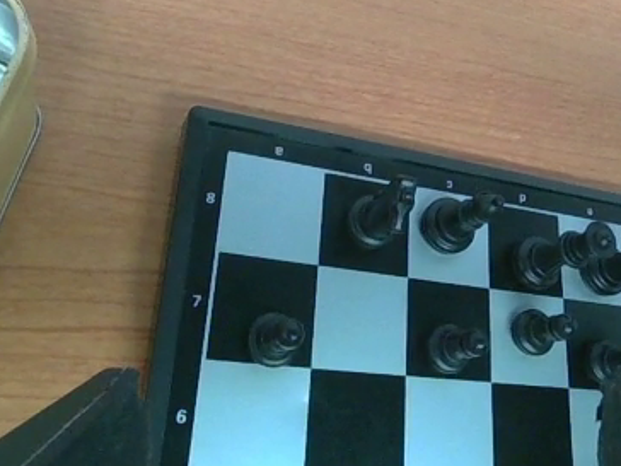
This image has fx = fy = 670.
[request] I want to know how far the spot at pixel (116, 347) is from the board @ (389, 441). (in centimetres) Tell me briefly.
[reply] Straight-line distance, the spot at pixel (116, 347) to the board @ (389, 441): 8.6 cm.
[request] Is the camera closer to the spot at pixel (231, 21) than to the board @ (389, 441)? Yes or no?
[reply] No
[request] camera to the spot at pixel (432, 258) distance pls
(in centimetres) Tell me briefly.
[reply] The depth of the spot at pixel (432, 258) is 22.8 cm.
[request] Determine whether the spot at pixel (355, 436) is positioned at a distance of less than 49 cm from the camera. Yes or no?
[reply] Yes
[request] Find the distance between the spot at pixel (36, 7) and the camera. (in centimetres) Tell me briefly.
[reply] Looking through the camera, the spot at pixel (36, 7) is about 22.3 cm away.
